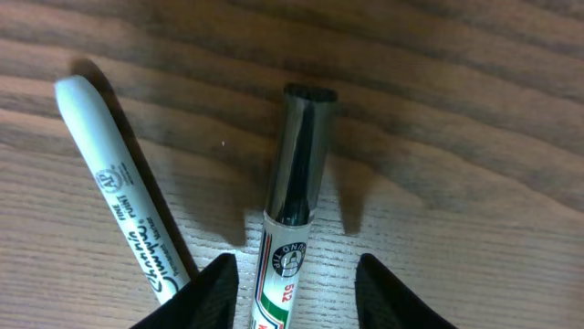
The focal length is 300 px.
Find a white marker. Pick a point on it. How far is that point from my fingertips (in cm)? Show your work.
Where the fingertips would meet: pixel (291, 270), depth ≈ 9.5 cm
White marker: pixel (84, 110), depth ≈ 7.8 cm
Ahead = object depth − fingertip depth = 7.8 − 9.5 = -1.7 cm
Right of the fingertips ≈ -5.5 cm
Down from the fingertips ≈ -4.8 cm
Straight-line distance = √(ahead² + right² + down²) = √((-1.7)² + (-5.5)² + (-4.8)²) = 7.5 cm
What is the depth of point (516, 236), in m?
0.107
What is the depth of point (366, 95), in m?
0.086
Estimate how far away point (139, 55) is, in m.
0.081
